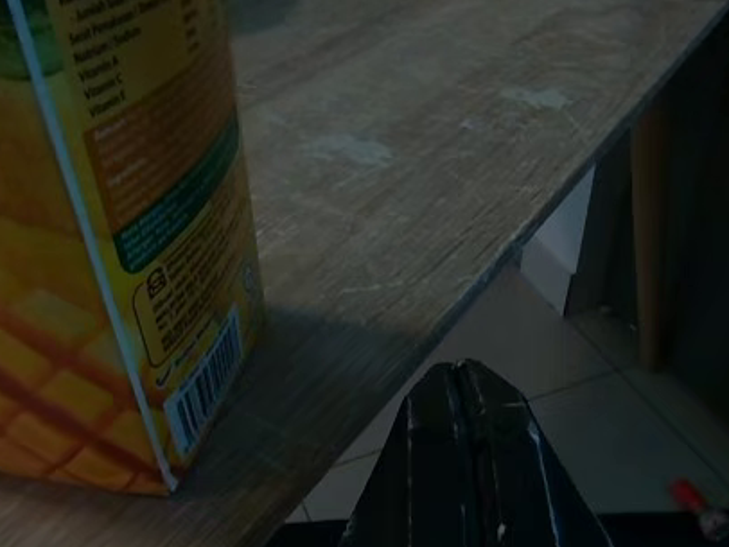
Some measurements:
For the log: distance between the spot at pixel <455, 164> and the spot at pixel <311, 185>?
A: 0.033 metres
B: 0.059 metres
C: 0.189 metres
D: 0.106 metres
B
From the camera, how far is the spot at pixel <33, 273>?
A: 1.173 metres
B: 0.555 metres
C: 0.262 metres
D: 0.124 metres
D
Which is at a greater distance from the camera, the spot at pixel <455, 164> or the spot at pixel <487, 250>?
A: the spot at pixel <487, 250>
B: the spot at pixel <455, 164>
B
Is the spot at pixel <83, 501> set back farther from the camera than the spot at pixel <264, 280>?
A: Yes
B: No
B
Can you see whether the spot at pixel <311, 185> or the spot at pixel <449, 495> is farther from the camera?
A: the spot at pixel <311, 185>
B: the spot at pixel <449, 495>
A
